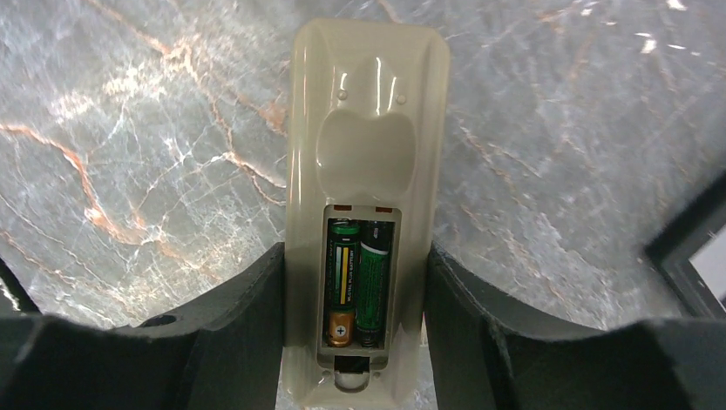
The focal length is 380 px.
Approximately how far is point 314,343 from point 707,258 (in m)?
0.225

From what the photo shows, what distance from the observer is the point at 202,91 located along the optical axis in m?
0.165

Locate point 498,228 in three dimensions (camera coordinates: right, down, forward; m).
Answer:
(0.073, 0.013, 0.205)

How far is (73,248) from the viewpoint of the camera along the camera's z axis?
6.61 inches

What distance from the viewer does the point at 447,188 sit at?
195mm

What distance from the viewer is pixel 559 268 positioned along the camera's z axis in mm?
218

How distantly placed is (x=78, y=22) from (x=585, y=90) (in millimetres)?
238

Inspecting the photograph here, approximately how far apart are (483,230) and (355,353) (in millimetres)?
110

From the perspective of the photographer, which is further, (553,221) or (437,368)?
(553,221)

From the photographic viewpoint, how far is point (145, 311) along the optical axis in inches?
7.06

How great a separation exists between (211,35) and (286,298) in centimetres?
11.8

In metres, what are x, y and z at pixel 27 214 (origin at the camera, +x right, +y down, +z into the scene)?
(-0.146, 0.004, 0.162)

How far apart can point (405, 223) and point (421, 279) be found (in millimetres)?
21

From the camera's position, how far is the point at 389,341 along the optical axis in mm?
126

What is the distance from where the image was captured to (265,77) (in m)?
0.168

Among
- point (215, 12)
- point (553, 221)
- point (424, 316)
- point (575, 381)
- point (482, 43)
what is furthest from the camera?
point (553, 221)

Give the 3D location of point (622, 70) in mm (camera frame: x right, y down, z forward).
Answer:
(138, -72, 199)

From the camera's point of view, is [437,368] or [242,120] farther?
[242,120]

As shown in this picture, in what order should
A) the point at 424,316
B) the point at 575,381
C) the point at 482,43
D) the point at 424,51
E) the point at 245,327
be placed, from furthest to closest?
the point at 482,43
the point at 424,316
the point at 424,51
the point at 245,327
the point at 575,381

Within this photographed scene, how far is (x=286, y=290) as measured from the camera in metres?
0.123

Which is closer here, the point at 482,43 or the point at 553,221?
the point at 482,43

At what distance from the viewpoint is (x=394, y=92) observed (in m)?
0.111

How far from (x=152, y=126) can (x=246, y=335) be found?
121 mm
